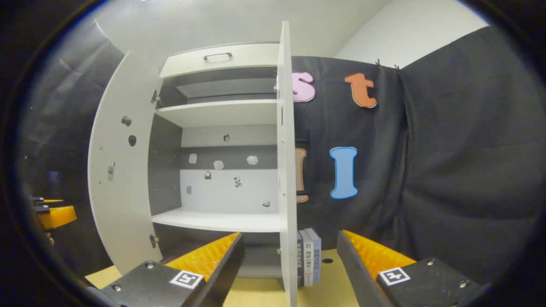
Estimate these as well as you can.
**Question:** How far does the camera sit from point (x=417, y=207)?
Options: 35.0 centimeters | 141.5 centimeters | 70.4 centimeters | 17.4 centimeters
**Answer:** 70.4 centimeters

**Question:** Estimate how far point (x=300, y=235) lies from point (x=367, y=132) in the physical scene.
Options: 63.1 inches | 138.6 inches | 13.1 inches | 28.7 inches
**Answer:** 28.7 inches

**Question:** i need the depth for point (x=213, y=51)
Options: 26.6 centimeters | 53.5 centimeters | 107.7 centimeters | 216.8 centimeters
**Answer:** 53.5 centimeters

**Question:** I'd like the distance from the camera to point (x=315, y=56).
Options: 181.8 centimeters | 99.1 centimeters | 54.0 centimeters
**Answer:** 99.1 centimeters

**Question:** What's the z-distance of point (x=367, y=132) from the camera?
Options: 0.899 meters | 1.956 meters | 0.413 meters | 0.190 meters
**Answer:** 0.899 meters

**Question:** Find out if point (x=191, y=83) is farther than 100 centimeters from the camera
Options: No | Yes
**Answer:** No

